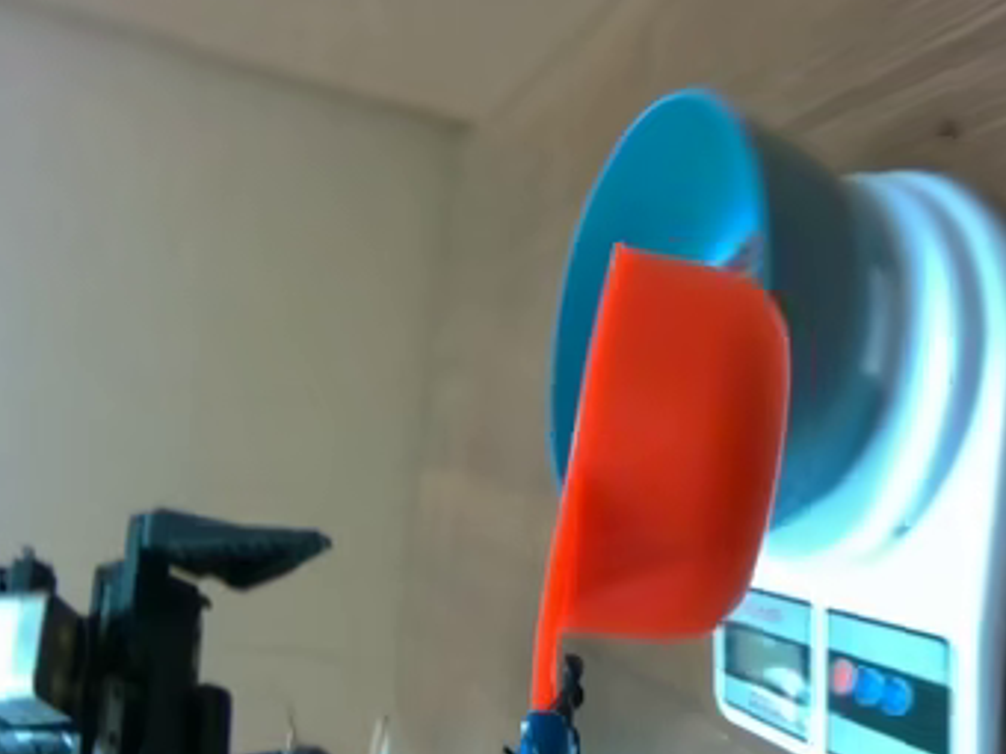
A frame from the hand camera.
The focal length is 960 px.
Could a parallel gripper set to 0.04 metres close around the orange scoop at pixel x=676, y=450?
Answer:
Yes
length the orange scoop at pixel x=676, y=450 please
(in metres) Leave out the unit.
Answer:
0.056
The orange scoop at pixel x=676, y=450 or the scale at pixel x=865, y=637, farther from camera?
Answer:
scale
